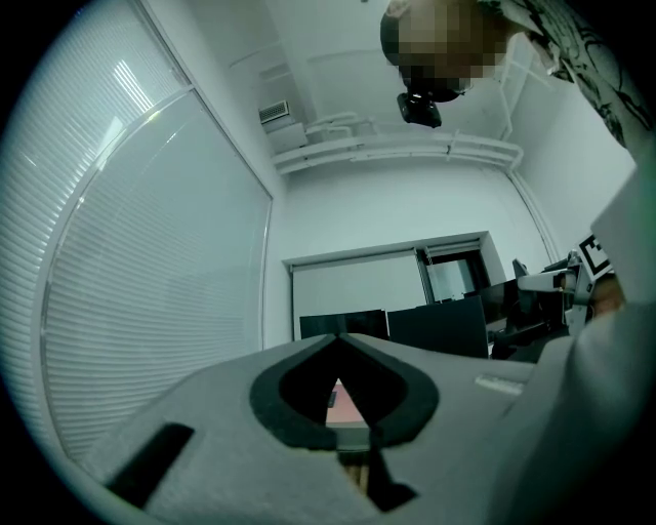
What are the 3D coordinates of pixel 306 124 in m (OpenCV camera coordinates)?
(-0.270, -1.557, 1.413)

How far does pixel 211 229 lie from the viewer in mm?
735

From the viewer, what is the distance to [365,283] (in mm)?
1392

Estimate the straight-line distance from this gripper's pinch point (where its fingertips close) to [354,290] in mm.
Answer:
1314

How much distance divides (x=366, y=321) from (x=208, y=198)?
1231mm

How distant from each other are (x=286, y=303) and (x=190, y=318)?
0.95 metres

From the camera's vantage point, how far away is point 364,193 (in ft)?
5.18

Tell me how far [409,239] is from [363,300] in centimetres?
69.3

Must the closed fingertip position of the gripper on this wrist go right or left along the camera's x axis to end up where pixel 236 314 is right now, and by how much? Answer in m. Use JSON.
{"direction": "left", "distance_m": 0.592}

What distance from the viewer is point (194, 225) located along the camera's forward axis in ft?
2.04

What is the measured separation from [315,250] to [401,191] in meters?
1.12

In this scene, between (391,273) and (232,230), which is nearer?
(232,230)

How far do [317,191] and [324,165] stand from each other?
496 mm

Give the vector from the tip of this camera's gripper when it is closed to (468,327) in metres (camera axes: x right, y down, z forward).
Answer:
(0.597, 0.238, 0.404)

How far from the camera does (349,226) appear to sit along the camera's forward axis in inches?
57.60

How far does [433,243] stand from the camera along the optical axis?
1345 mm

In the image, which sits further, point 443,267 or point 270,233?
point 443,267

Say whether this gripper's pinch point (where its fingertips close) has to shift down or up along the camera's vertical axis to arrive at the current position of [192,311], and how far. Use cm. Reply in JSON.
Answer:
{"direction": "down", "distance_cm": 18.1}

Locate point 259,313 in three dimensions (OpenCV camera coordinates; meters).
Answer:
(-0.528, 0.388, 1.063)

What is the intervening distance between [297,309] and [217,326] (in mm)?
802

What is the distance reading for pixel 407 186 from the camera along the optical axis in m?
1.52

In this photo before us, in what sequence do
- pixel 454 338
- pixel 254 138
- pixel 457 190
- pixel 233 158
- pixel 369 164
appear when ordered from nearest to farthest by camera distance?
pixel 454 338
pixel 233 158
pixel 254 138
pixel 457 190
pixel 369 164

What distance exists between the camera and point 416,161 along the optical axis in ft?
5.39

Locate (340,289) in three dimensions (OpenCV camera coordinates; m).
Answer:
(0.093, 0.264, 1.416)

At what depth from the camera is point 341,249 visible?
138.7cm

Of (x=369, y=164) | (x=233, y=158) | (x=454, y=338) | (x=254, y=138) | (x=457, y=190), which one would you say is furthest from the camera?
(x=369, y=164)
